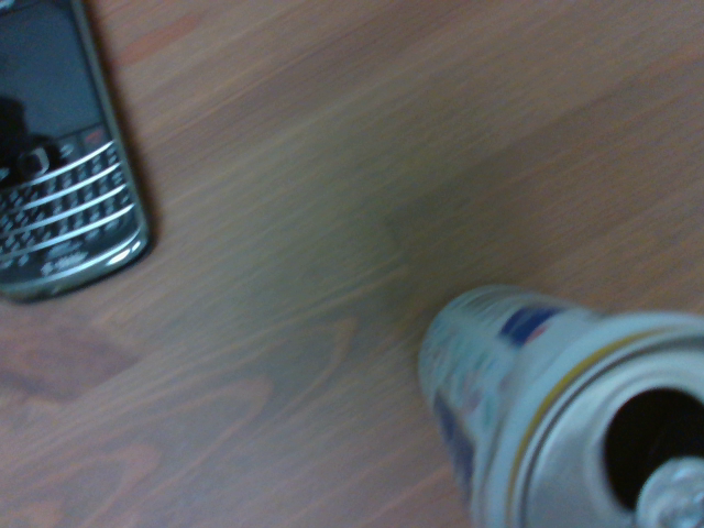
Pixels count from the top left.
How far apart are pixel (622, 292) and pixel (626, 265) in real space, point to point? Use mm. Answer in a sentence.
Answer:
It's about 10 millimeters.
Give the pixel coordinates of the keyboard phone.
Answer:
(61, 165)
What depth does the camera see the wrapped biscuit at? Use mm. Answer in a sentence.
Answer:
I'd need a view that shows the wrapped biscuit, and this one doesn't.
